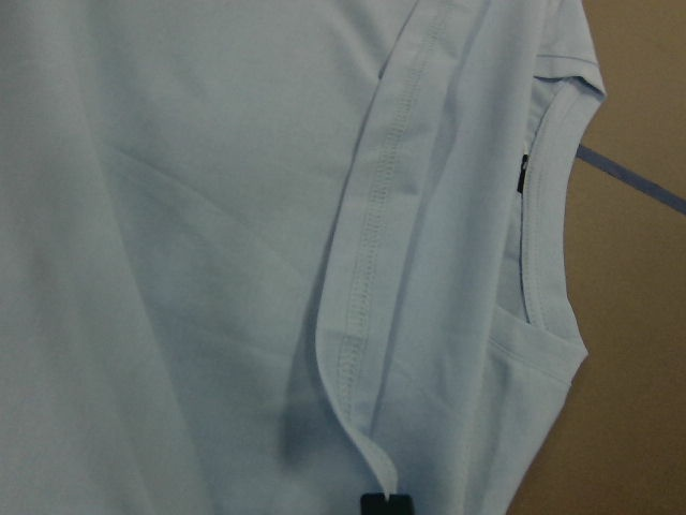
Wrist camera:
For this image, determine the depth of the spot at (19, 279).
1. 19 centimeters
2. 32 centimeters
=> 1
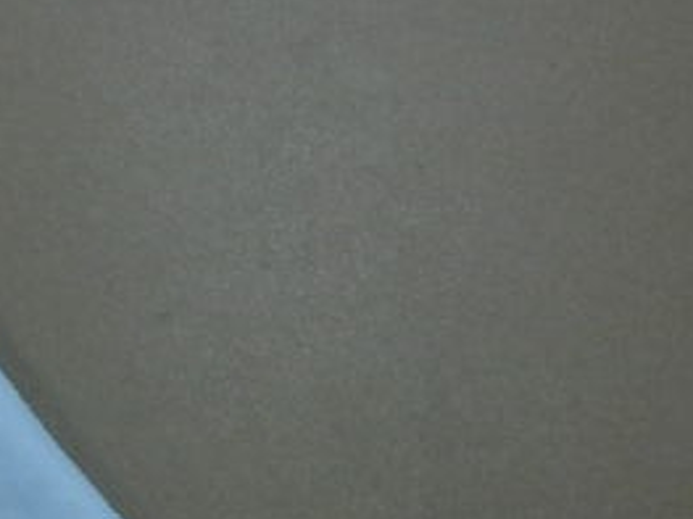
For this image, determine the depth of the spot at (193, 399).
1. 45 centimeters
2. 30 centimeters
3. 67 centimeters
4. 20 centimeters
=> 4
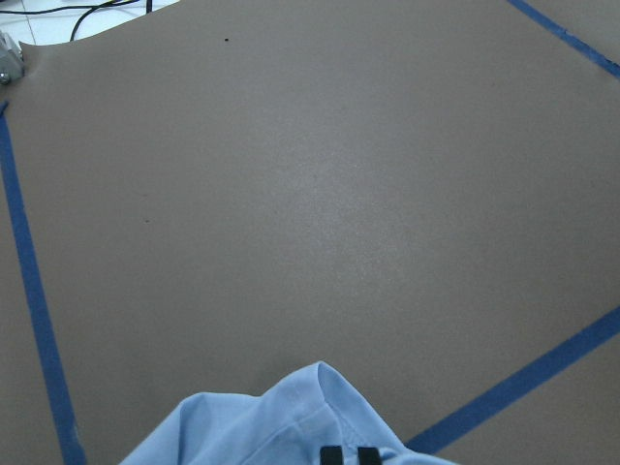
For this image, determine the depth of the spot at (305, 186).
1. 16 centimeters
2. 9 centimeters
3. 28 centimeters
=> 3
